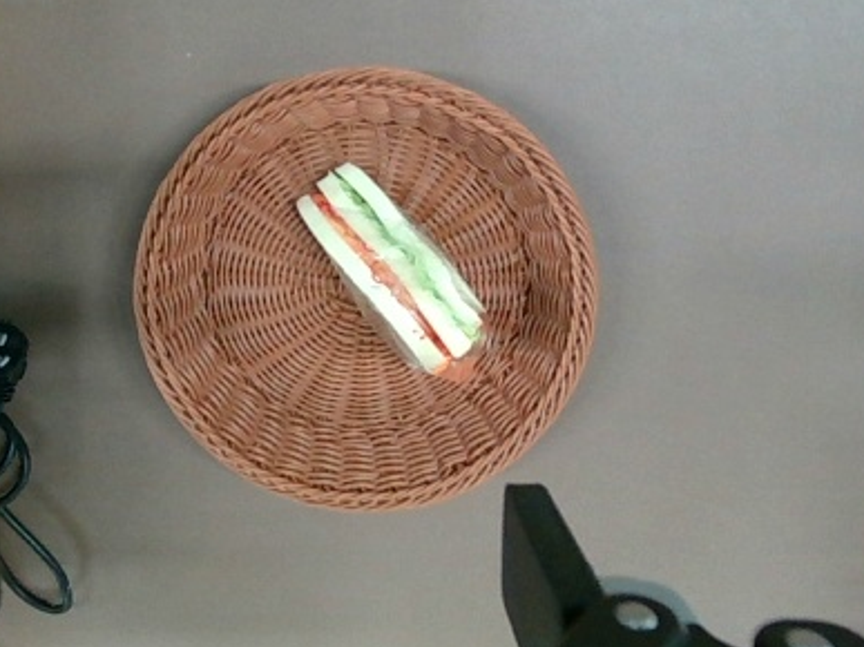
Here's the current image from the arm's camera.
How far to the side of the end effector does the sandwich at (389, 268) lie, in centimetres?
Lining my fingers up with the sandwich at (389, 268) takes a sideways move of 2.7cm right.

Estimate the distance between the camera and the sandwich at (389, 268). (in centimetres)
The camera depth at the sandwich at (389, 268) is 49.9cm.

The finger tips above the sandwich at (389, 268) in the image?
No.

